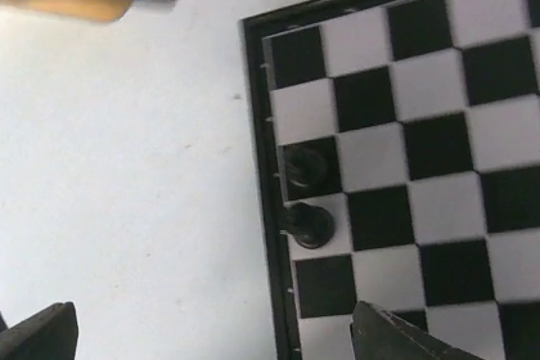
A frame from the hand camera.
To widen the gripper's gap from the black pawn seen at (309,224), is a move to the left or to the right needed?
left
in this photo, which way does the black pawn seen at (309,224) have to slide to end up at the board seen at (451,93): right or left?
right
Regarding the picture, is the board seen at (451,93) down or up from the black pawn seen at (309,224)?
up
